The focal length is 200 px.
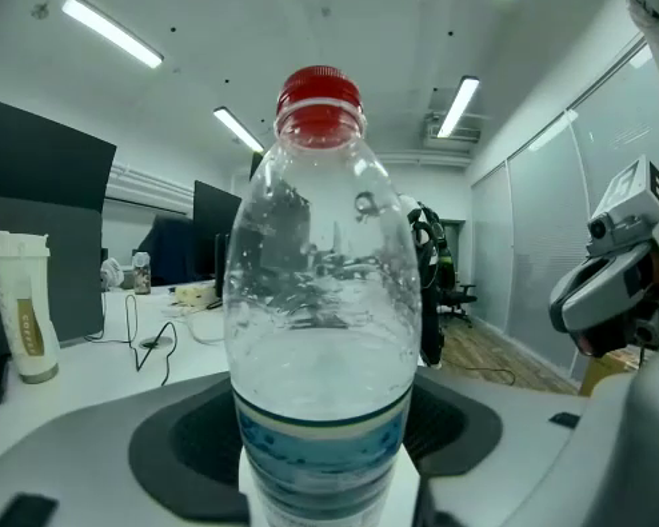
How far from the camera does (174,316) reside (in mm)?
445

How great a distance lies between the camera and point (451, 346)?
6.423 feet

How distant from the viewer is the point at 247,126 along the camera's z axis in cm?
298.1

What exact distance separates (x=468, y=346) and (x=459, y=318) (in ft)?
3.587

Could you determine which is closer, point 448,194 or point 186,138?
point 186,138

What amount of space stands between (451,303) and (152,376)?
322.8cm

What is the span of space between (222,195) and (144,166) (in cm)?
258.9

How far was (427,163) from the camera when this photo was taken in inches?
129.60

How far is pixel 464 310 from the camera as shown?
326.6 centimetres

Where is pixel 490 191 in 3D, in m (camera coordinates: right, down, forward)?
(2.419, -1.107, 2.527)

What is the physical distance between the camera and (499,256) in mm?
2340

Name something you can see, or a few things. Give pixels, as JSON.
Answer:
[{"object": "bottle", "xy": [319, 338]}]

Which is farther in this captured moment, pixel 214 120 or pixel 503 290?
pixel 214 120

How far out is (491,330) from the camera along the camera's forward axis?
232.6 cm

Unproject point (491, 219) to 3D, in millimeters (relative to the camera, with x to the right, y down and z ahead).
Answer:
(2409, -678, 2542)

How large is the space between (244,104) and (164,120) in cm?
122.7

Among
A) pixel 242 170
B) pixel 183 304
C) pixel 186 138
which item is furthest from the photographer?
pixel 242 170

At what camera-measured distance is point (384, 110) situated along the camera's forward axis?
272.8 cm
